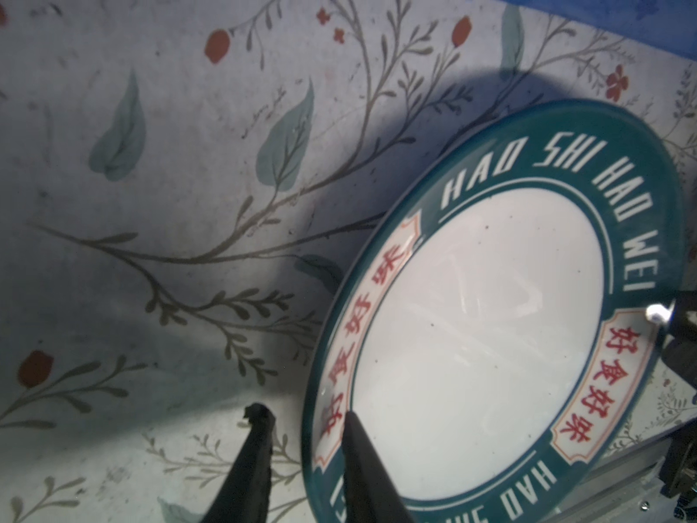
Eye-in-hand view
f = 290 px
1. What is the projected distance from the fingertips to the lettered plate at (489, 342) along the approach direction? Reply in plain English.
4.4 cm more.
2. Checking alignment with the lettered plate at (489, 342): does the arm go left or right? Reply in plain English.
The answer is right.
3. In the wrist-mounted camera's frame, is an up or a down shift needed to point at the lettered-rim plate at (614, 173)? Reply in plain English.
In the picture, up.
